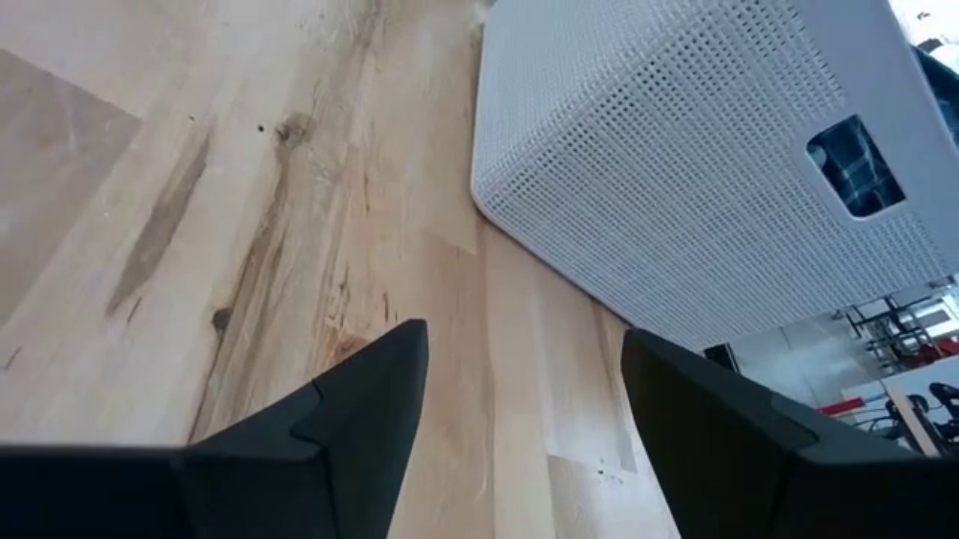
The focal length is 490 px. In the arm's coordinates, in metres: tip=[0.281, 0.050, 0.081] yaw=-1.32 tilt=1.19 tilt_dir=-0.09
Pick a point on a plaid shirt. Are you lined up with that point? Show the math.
Plaid shirt: pixel (854, 166)
Where the gripper would land if lowered straight down: (324, 465)
Error right in the picture ≈ 0.180 m
Error up in the picture ≈ 0.148 m
Picture right, in the arm's axes = (cos(yaw), sin(yaw)) = (cos(-1.32), sin(-1.32)) = (0.248, -0.969)
Picture up, in the arm's axes = (-sin(yaw), cos(yaw)) = (0.969, 0.248)
Move = error right × picture right + error up × picture up = 0.180 × (0.248, -0.969) + 0.148 × (0.969, 0.248) = (0.188, -0.138) m
Target = tip + move = (0.281, 0.050) + (0.188, -0.138) = (0.469, -0.088) m
Distance to move = √(0.188² + (-0.138)²) = 0.233 m
Lined up (within 0.02 m)? 0.233 ≥ 0.02, so no
